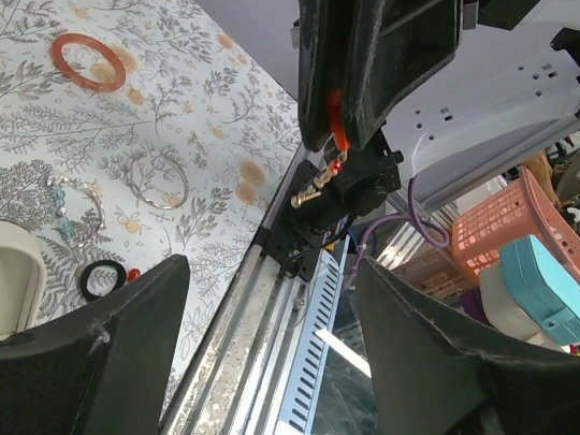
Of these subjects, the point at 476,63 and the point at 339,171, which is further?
the point at 476,63

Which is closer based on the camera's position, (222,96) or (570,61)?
(570,61)

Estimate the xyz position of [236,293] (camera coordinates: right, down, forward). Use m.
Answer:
(-0.053, 0.075, 0.412)

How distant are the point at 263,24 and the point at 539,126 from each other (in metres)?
0.498

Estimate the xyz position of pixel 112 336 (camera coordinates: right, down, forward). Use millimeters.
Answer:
(-35, 24, 81)

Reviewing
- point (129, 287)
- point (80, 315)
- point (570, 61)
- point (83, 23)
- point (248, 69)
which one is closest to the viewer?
point (80, 315)

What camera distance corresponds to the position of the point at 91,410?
0.073 metres

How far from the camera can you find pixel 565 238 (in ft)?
2.769

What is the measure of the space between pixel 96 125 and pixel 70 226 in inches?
4.71

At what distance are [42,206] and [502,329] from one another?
2.106 feet

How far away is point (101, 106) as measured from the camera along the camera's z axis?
414 mm

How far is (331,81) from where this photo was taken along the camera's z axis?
0.414ft

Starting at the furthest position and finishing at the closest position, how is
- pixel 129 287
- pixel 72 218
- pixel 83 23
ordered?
pixel 83 23, pixel 72 218, pixel 129 287

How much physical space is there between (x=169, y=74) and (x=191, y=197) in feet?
0.597

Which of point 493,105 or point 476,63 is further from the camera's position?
point 476,63

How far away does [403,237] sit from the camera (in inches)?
29.17

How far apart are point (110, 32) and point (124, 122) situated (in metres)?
0.137

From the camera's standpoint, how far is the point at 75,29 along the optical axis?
44.2 centimetres

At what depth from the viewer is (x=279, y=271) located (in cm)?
47.0

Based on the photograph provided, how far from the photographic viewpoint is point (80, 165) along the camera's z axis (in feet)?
1.194

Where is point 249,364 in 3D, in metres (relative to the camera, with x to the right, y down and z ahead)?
(-0.037, 0.134, 0.381)

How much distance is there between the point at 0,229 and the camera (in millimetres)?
177

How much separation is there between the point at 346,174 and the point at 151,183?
204 millimetres
